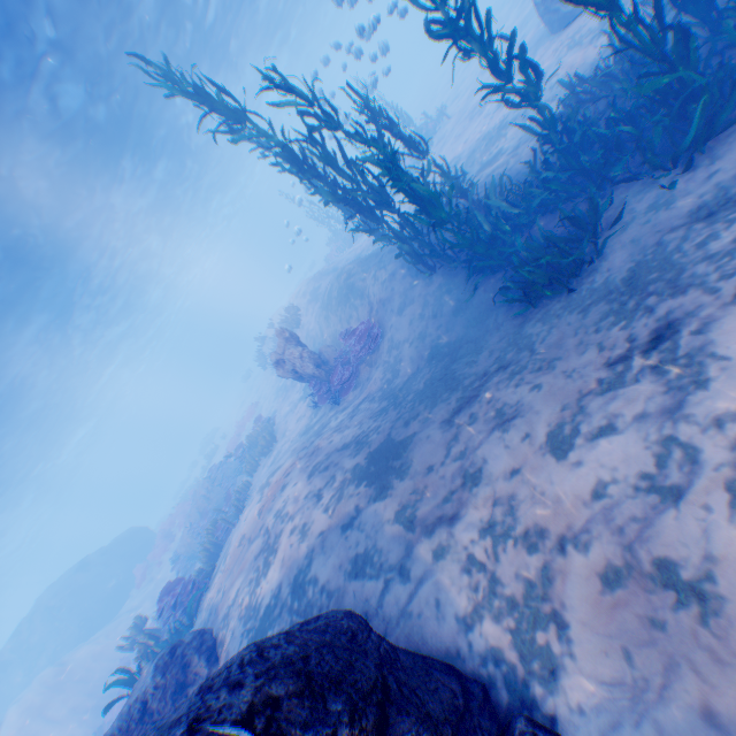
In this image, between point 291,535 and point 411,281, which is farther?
point 411,281

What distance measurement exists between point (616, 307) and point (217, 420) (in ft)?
178

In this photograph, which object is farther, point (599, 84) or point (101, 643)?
point (101, 643)

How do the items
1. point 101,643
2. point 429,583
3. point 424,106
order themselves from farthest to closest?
point 424,106 > point 101,643 > point 429,583

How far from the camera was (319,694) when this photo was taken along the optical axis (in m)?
2.36

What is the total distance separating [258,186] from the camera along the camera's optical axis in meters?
61.0

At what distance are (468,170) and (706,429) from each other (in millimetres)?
13346

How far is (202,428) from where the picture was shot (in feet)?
237

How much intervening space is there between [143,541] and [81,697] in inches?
539

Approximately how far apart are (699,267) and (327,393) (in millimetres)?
11261

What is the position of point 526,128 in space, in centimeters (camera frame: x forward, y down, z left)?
(729, -475, -313)

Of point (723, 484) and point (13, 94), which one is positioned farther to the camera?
point (13, 94)

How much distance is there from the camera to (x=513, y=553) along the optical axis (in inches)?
142

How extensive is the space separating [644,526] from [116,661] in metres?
25.5

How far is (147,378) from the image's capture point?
6650 centimetres

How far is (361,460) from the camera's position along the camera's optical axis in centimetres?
678

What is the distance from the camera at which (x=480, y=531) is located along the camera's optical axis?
157 inches

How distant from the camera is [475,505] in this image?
4.24 metres

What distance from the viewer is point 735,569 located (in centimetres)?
230

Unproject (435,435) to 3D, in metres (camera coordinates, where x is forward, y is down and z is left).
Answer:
(5.76, 1.05, -1.05)

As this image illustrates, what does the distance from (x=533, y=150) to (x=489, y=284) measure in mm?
2864

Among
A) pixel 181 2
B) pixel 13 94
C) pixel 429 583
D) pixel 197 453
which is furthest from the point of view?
pixel 197 453

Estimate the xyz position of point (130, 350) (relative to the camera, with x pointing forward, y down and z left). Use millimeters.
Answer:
(41750, -2022, 26942)
